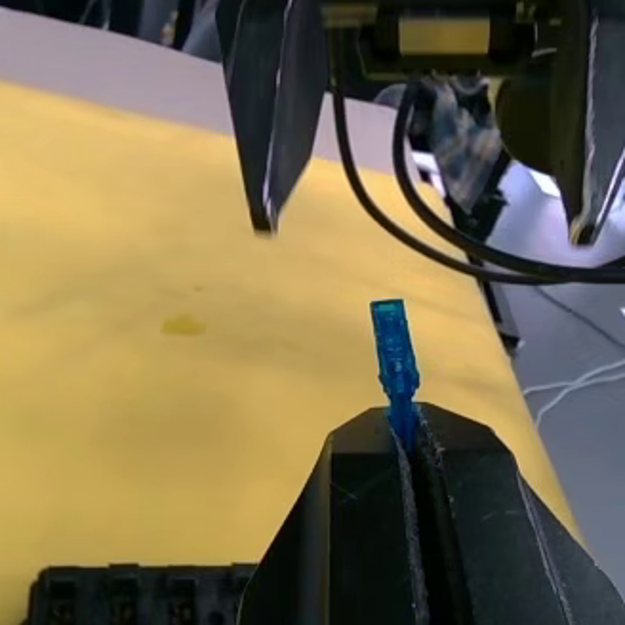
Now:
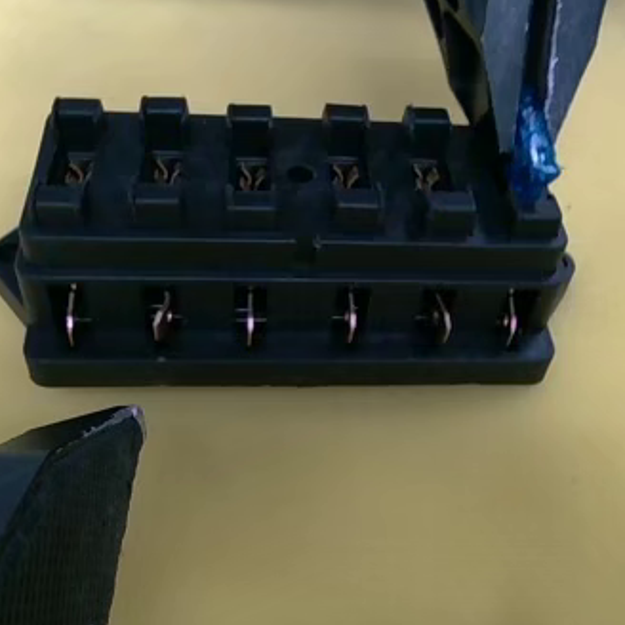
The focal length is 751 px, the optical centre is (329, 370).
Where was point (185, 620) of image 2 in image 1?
out of view
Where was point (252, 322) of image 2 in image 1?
out of view
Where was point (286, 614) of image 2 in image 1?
out of view
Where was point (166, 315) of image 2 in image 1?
out of view
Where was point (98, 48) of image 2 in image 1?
[34, 442]
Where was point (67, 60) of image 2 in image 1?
[9, 452]
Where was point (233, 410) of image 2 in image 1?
out of view
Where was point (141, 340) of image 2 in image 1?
out of view
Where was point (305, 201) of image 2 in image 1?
out of view
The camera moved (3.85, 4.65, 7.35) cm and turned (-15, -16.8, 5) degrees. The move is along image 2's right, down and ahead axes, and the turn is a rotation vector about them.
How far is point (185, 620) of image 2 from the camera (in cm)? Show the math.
In image 1: out of view, so can't triangulate
Depth by eye ~ 11.1 cm
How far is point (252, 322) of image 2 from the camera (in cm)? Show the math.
In image 1: out of view, so can't triangulate
Depth by eye ~ 13.0 cm
